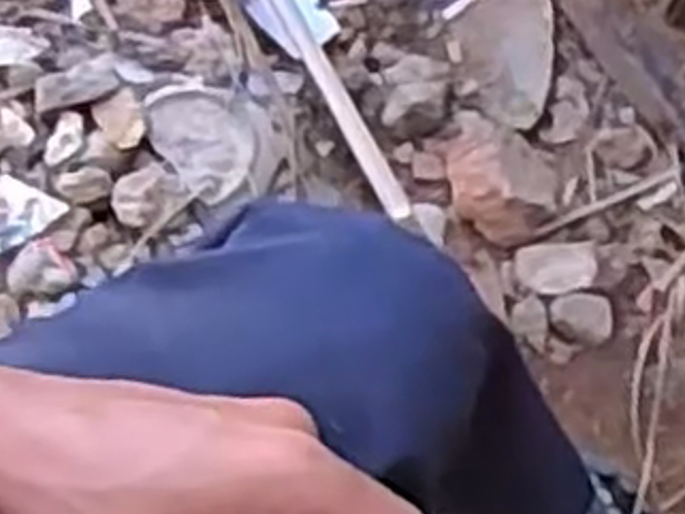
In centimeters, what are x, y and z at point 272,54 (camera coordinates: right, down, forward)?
(-6.3, -17.7, 130.2)

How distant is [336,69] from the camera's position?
1.300 m

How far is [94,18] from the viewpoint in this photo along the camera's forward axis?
1298 mm

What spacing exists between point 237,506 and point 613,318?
2.688ft

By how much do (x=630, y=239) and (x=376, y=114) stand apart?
9.26 inches

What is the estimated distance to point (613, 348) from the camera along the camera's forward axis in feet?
3.923

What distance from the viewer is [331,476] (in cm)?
43.7

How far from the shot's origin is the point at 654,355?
120.2cm

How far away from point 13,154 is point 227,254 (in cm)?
70.6

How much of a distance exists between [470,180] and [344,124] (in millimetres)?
127

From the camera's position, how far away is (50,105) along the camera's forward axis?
1.233 m

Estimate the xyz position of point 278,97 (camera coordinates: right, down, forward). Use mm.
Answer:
(-56, -137, 1278)

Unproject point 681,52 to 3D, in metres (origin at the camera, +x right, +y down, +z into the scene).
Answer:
(0.282, -0.171, 1.277)

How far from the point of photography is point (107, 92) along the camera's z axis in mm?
1243

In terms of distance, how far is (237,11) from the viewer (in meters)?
1.311

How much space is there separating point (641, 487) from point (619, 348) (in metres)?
0.124

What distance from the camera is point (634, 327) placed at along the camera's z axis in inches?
47.56

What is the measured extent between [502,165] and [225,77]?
251 mm
